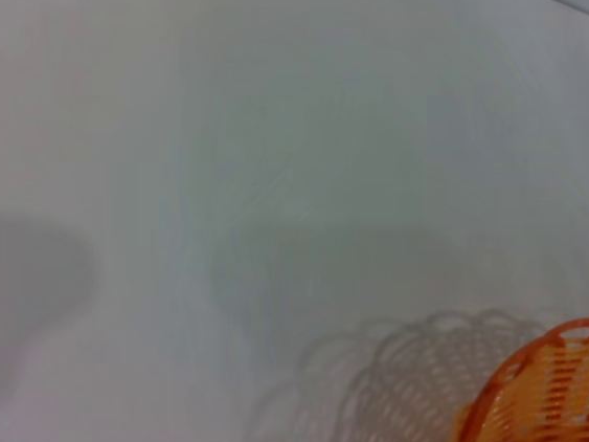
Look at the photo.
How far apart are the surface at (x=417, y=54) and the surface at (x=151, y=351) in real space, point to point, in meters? 0.209 meters
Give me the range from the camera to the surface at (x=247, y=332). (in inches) 8.1 inches
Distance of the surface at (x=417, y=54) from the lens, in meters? 0.321 meters
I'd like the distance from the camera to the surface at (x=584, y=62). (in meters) 0.429 meters
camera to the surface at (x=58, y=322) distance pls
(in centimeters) 17.4 centimeters
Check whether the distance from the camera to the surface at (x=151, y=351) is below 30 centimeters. Yep
